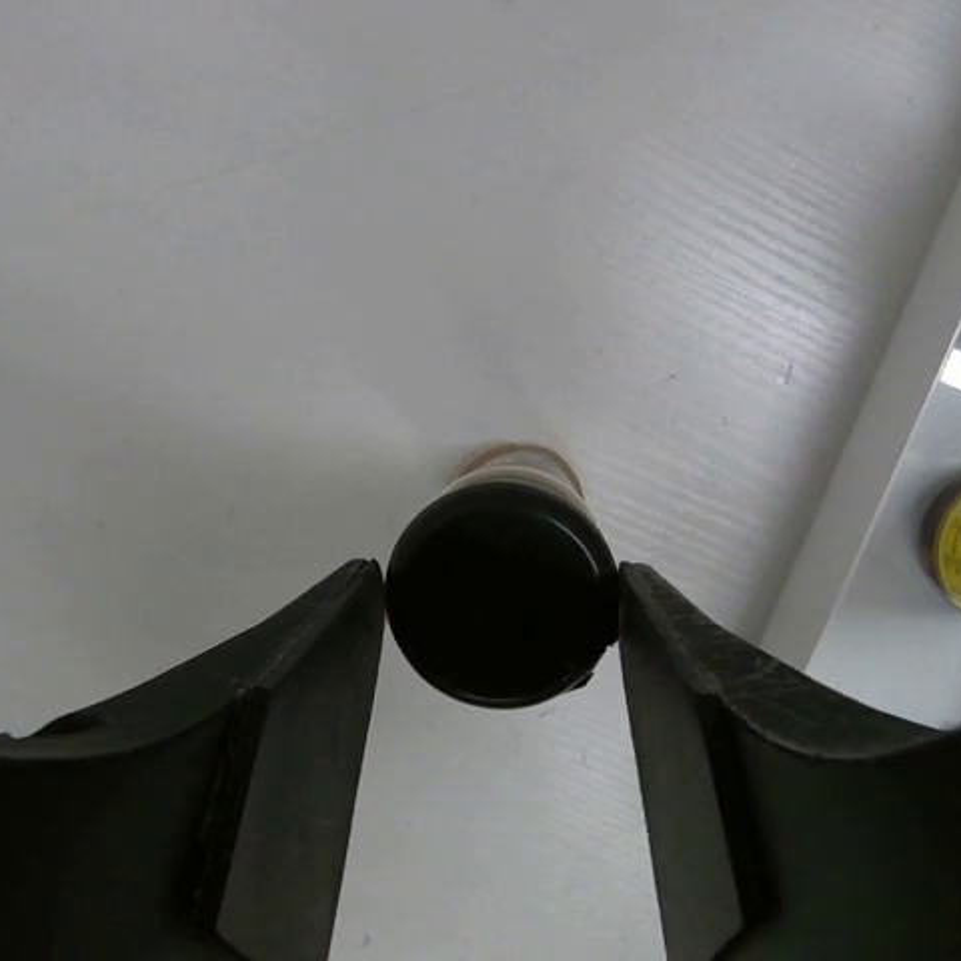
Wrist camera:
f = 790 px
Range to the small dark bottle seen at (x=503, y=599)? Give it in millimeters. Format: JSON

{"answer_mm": 131}

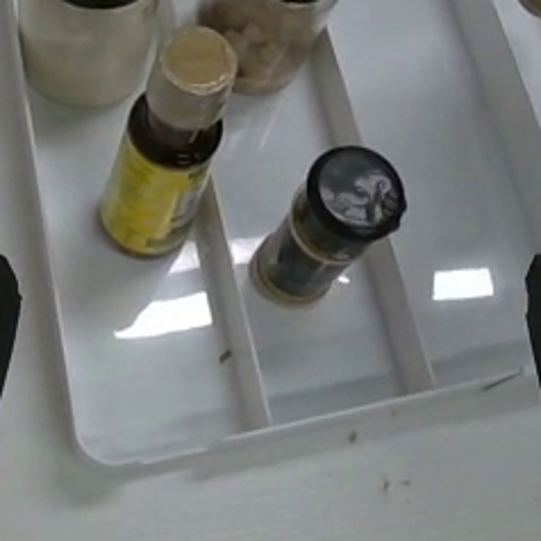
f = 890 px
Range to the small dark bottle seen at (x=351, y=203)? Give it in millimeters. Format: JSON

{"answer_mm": 346}

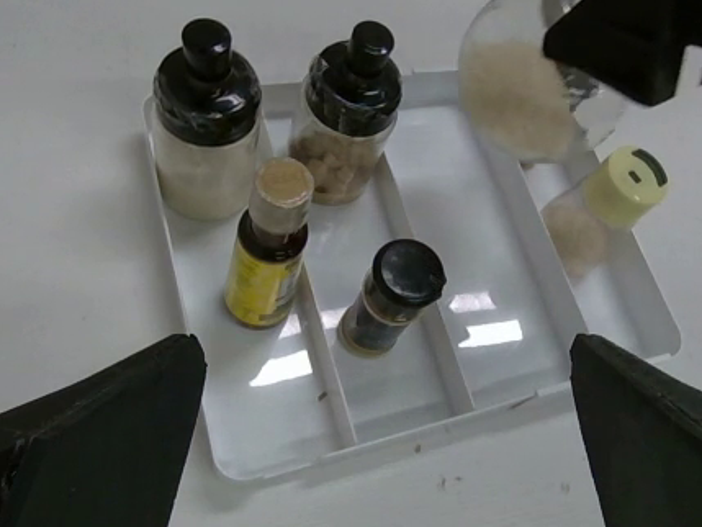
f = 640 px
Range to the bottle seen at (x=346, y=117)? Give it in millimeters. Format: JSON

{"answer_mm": 382}

